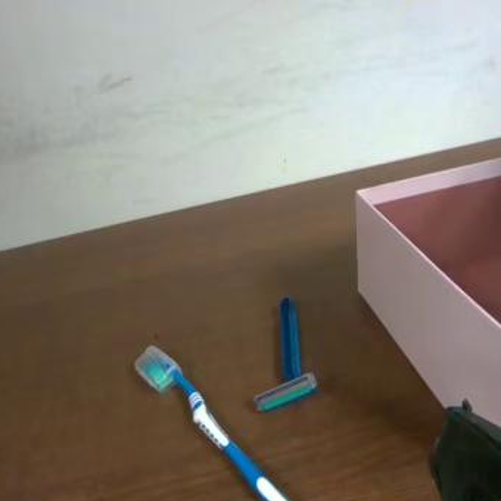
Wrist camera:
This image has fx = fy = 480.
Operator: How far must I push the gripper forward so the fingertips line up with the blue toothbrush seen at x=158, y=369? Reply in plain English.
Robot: Measured along the approach axis, the fingertips are short of the blue toothbrush seen at x=158, y=369 by 21.4 centimeters.
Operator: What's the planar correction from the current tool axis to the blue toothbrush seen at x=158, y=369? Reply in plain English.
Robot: In the tool frame, pointing the fingers straight at the blue toothbrush seen at x=158, y=369 calls for a shift of 3.6 centimeters to the left and 15.2 centimeters down.
